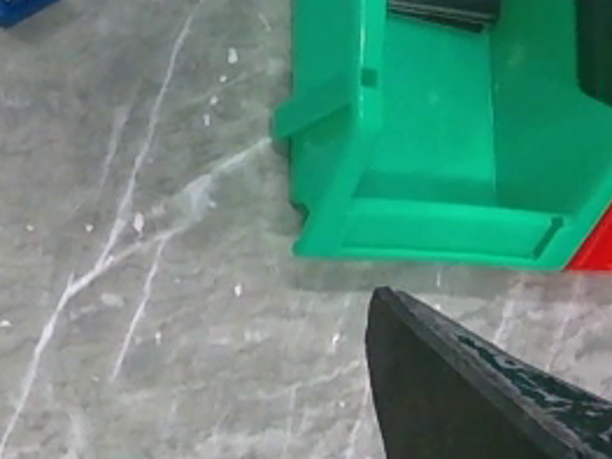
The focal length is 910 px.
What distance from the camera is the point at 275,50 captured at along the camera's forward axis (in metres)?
0.39

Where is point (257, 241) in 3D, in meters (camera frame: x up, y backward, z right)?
(-0.005, -0.378, -0.021)

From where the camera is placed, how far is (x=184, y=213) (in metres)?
0.37

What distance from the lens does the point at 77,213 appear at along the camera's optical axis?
0.35 m

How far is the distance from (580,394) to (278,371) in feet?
0.89

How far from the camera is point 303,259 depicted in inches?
15.19

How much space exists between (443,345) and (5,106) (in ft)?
0.85

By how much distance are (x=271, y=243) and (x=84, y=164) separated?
0.275 ft

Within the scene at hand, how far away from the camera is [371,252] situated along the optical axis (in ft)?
1.19

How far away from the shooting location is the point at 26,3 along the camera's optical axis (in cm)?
33.9

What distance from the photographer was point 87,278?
345 millimetres

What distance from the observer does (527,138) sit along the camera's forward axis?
16.25 inches

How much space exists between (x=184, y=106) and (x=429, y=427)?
0.870 ft

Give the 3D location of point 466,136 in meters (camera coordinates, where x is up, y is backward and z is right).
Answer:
(0.042, -0.427, 0.071)

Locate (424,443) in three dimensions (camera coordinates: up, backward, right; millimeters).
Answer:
(-29, -129, 16)

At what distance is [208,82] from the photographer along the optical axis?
0.38 metres
